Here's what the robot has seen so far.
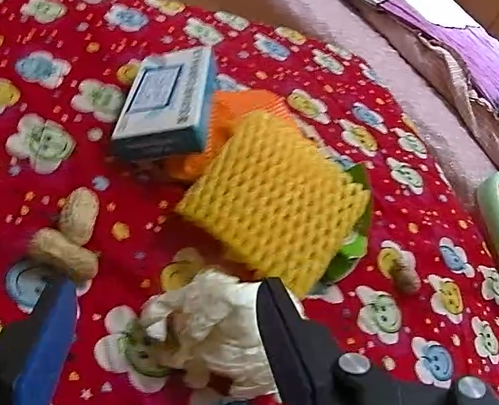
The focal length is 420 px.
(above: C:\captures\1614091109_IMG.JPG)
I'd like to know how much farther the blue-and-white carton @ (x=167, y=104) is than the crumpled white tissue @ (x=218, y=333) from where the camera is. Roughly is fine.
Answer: 0.07 meters.
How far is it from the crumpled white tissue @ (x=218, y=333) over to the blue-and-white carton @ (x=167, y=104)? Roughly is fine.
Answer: 0.13 meters.
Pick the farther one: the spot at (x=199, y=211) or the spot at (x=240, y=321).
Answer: The spot at (x=199, y=211).
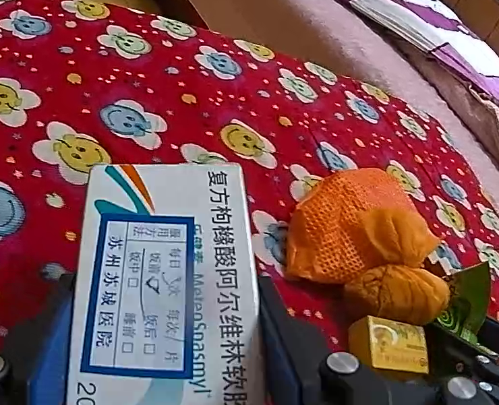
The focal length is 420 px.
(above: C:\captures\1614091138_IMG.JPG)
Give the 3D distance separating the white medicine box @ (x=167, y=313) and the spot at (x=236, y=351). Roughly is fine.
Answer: 0.02 meters.
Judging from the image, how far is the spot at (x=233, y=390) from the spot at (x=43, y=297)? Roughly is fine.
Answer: 0.09 meters.
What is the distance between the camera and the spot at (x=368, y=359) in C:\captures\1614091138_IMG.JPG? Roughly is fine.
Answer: 0.17 meters.
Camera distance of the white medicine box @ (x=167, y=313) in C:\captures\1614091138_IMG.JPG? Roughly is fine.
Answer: 0.10 meters.
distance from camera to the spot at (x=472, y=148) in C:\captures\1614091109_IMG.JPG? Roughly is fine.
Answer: 0.74 meters.
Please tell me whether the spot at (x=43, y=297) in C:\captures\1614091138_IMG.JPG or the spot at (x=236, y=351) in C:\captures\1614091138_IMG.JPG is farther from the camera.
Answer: The spot at (x=43, y=297) in C:\captures\1614091138_IMG.JPG.
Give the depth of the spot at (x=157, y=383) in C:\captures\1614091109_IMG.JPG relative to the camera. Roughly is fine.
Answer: 0.16 meters.
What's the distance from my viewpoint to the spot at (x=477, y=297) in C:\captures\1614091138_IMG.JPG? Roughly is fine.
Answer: 0.23 meters.
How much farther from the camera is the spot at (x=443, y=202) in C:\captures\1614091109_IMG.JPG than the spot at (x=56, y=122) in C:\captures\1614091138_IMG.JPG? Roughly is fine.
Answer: 0.15 meters.
